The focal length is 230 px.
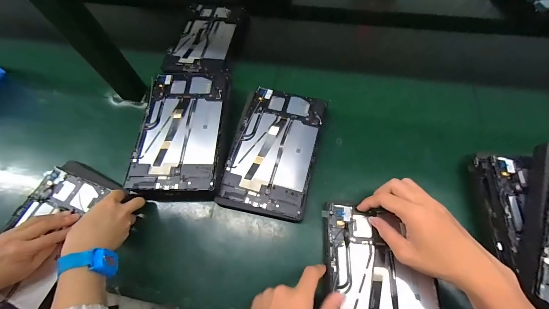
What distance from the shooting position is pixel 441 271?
0.274m

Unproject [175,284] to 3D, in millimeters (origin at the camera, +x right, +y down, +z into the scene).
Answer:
(-164, 215, 382)

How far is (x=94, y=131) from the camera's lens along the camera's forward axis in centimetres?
49.6

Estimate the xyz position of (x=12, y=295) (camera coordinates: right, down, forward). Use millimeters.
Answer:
(-400, 215, 352)

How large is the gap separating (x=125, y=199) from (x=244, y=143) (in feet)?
0.715

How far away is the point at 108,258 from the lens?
295 millimetres

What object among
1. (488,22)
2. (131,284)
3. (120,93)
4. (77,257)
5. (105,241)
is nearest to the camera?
(77,257)

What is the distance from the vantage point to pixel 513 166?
37.2cm

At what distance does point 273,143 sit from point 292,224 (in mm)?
148

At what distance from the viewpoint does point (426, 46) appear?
24.11 inches

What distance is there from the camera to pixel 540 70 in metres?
0.519

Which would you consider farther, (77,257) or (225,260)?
(225,260)

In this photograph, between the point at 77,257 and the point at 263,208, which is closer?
the point at 77,257

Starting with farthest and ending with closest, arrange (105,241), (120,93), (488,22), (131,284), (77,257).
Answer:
1. (488,22)
2. (120,93)
3. (131,284)
4. (105,241)
5. (77,257)

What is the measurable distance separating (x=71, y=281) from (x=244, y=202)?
0.228 m

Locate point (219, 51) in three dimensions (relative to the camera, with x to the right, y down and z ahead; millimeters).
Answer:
(-132, -247, 551)

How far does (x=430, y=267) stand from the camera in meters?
0.280

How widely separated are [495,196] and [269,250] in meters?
0.369

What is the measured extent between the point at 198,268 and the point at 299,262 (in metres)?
0.170

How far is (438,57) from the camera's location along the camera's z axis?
60.9 cm

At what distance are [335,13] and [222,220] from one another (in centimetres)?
60.4

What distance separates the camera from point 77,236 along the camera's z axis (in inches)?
11.52

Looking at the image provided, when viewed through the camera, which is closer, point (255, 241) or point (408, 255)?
point (408, 255)
